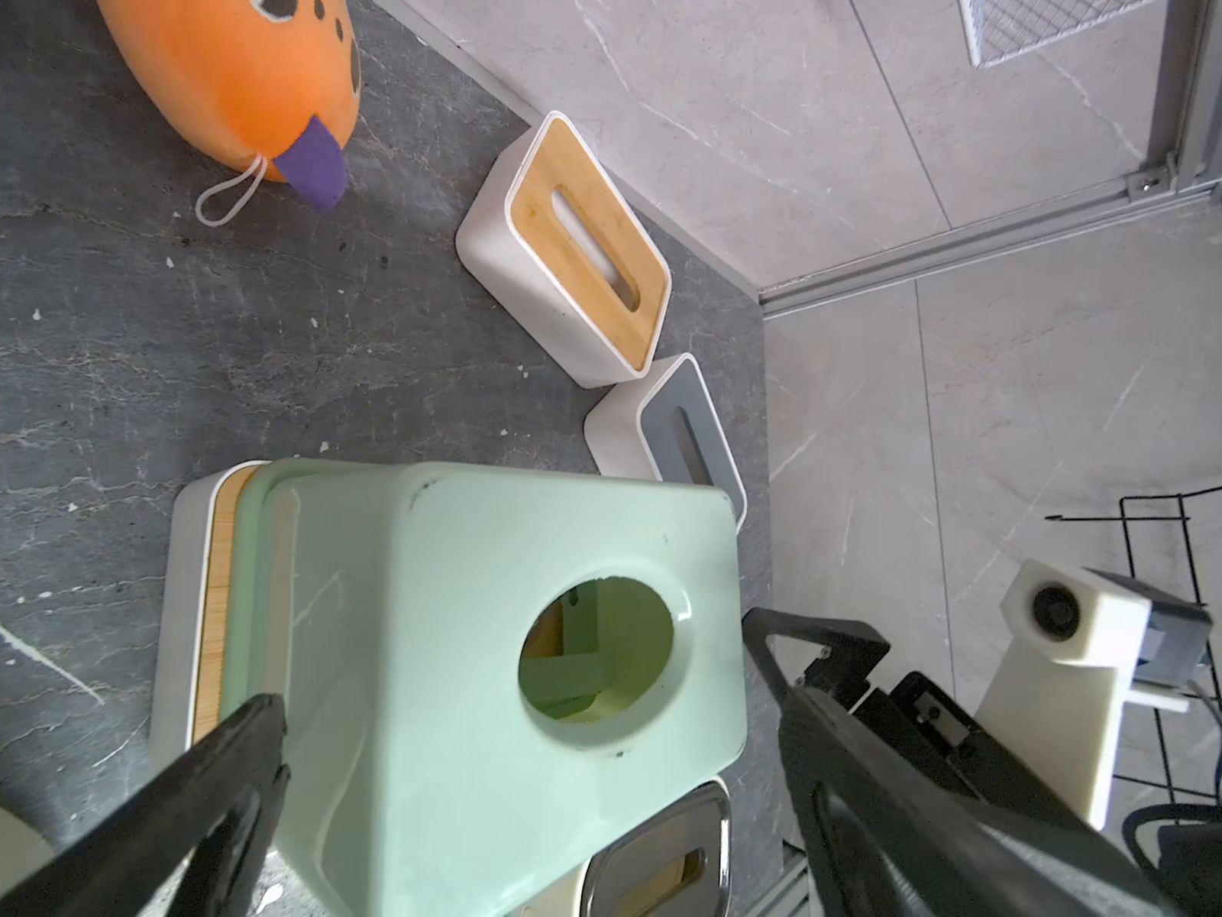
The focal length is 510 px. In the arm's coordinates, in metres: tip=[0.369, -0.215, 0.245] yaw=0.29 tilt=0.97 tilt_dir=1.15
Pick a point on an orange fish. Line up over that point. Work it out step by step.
Orange fish: pixel (246, 71)
Going straight down, the gripper lands at: (434, 694)
Gap right in the picture: about -0.036 m
Gap up in the picture: about 0.214 m
Picture right, in the arm's axes = (cos(yaw), sin(yaw)) = (cos(0.29), sin(0.29)) = (0.958, 0.286)
Picture up, in the arm's axes = (-sin(yaw), cos(yaw)) = (-0.286, 0.958)
Move = gap right * picture right + gap up * picture up = -0.036 * (0.958, 0.286) + 0.214 * (-0.286, 0.958) = (-0.096, 0.195) m
Target = tip + move = (0.369, -0.215) + (-0.096, 0.195) = (0.273, -0.020) m
Length of the move = sqrt((-0.096)^2 + 0.195^2) = 0.217 m
Lined up to begin with (within 0.02 m)? 0.217 >= 0.02, so no
